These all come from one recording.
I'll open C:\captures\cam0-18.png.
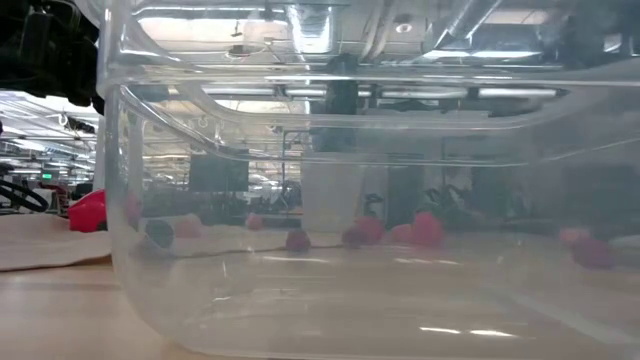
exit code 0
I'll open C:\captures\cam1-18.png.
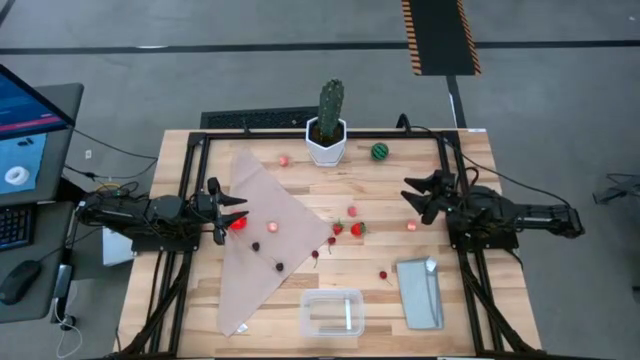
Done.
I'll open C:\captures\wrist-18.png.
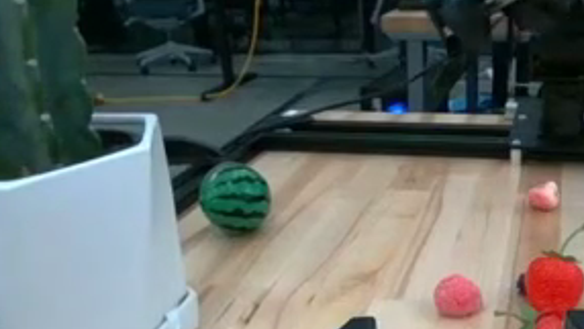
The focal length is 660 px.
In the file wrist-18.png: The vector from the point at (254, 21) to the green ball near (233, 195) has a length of 401.2 cm.
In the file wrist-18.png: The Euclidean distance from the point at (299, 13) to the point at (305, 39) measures 17.3 cm.
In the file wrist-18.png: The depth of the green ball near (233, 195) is 58.8 cm.
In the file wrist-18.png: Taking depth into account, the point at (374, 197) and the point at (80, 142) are 32.6 cm apart.
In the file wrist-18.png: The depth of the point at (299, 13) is 448.9 cm.
